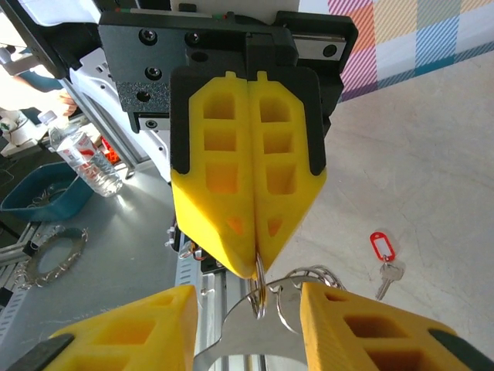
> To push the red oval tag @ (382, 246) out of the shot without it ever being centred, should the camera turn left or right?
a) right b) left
b)
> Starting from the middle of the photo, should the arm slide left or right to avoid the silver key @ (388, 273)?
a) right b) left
b)
